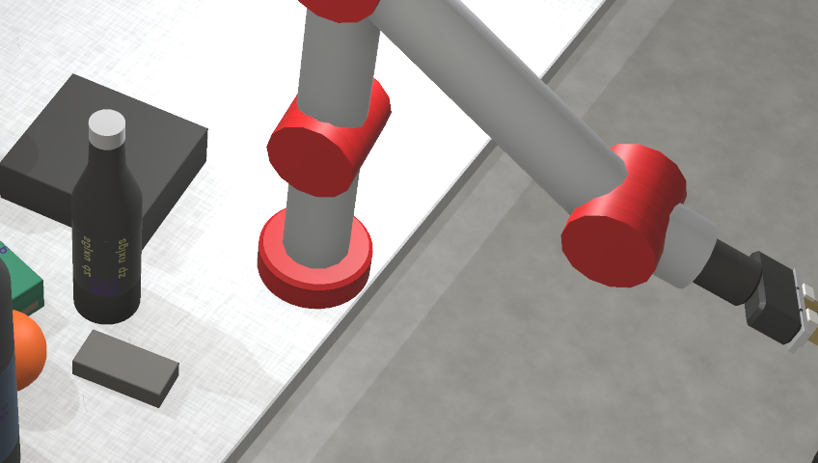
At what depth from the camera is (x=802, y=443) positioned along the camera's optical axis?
300.9 cm

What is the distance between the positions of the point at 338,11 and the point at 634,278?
12.54 inches

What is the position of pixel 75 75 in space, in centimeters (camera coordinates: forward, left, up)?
(197.8, 31.8, 14.9)

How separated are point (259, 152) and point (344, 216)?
0.674ft

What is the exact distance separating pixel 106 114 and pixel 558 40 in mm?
616

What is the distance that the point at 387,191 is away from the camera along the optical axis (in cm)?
199.0

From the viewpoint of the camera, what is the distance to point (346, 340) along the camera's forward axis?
3.040 metres

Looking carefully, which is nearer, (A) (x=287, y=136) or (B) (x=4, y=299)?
(B) (x=4, y=299)

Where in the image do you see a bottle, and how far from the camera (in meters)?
(106, 227), 1.748 meters

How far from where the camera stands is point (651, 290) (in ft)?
10.386

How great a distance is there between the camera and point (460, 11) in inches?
63.73

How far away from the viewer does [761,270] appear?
1687 millimetres

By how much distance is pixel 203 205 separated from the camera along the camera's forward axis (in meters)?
1.953

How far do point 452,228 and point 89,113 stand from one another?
1.313 meters

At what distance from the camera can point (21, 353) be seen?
5.734 ft

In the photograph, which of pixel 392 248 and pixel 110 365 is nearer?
pixel 110 365

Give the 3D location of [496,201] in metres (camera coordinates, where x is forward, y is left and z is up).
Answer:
(3.251, -0.137, 0.048)

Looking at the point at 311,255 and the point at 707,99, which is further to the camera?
the point at 707,99
